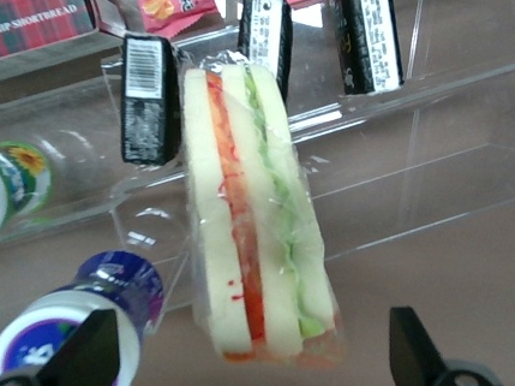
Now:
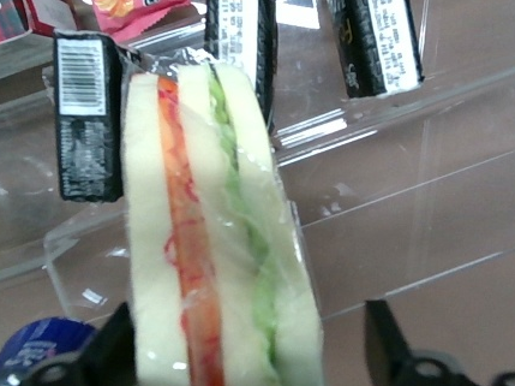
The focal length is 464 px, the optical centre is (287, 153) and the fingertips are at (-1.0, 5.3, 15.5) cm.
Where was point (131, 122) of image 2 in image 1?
[188, 104]
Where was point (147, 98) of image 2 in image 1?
[199, 87]
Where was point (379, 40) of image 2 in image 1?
[371, 51]
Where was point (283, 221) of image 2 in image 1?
[298, 178]
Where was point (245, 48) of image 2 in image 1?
[270, 53]
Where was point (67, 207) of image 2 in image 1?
[113, 171]
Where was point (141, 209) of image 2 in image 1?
[200, 164]
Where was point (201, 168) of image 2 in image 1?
[240, 138]
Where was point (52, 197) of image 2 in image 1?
[102, 163]
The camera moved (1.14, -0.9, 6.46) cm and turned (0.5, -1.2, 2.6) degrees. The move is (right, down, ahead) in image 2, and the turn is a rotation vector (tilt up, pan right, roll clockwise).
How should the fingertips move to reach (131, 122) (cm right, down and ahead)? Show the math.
Match in image 1: (188, 104)
Lens distortion: small
Corrected for the turn = (188, 104) rotated by (-0.5, 1.2, -2.6) degrees = (196, 113)
Disparity in x = 196 - 131 = 65 px
Pixels from centre = 196 - 287 = -91 px
Depth = (focal length × move right - pixels from centre × move ahead) / disparity = (464 × 1.14 - (-91) × 6.46) / 65 = (528.96 - (-587.86)) / 65 = 1116.82 / 65 = 17.2 cm
Right of the camera = (x - centre x) × depth / focal length = (131 - 287) × 17.2 / 464 = -5.8 cm
Down from the camera = (y - centre y) × depth / focal length = (122 - 153) × 17.2 / 464 = -1.1 cm
Offset = (right, down, depth) - fingertips = (-5.8, -1.1, 17.2) - (-1.0, 5.3, 15.5) = (-4.8, -6.4, 1.7) cm
Between the fingers? no
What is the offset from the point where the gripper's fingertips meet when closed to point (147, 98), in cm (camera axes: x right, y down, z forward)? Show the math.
Match in image 1: (199, 87)
Lens distortion: small
Corrected for the turn = (199, 87) rotated by (-0.5, 1.2, -2.6) degrees = (206, 95)
Disparity in x = 206 - 147 = 59 px
Pixels from centre = 206 - 287 = -81 px
Depth = (focal length × move right - pixels from centre × move ahead) / disparity = (464 × 1.14 - (-81) × 6.46) / 59 = (528.96 - (-523.26)) / 59 = 1052.22 / 59 = 17.8 cm
Right of the camera = (x - centre x) × depth / focal length = (147 - 287) × 17.8 / 464 = -5.4 cm
Down from the camera = (y - centre y) × depth / focal length = (98 - 153) × 17.8 / 464 = -2.1 cm
Offset = (right, down, depth) - fingertips = (-5.4, -2.1, 17.8) - (-1.0, 5.3, 15.5) = (-4.4, -7.4, 2.3) cm
Between the fingers? no
